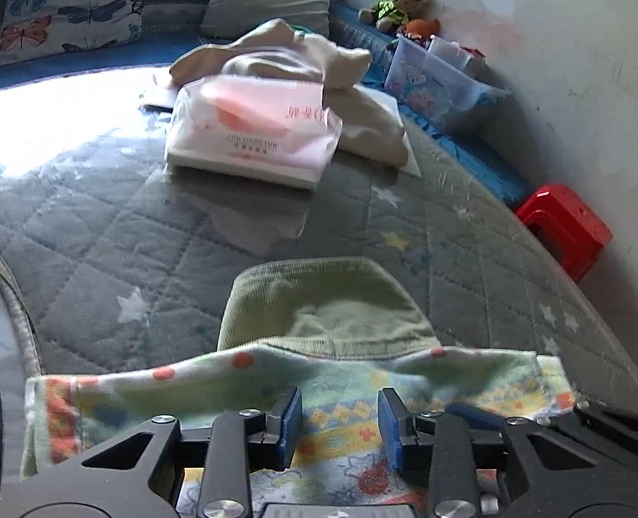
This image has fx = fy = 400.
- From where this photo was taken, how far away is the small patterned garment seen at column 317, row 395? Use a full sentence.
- From the viewpoint of this photo, the small patterned garment seen at column 317, row 395 is 17.9 centimeters away.
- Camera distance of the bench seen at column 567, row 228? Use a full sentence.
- Seen from the camera, the bench seen at column 567, row 228 lies at a depth of 114.1 centimeters.
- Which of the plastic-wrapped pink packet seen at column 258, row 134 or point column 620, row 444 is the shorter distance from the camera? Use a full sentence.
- Of the plastic-wrapped pink packet seen at column 258, row 134 and point column 620, row 444, the camera is closer to point column 620, row 444.
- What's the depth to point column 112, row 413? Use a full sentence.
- Point column 112, row 413 appears at a camera distance of 14.7 centimeters.
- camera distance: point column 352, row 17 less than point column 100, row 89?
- no
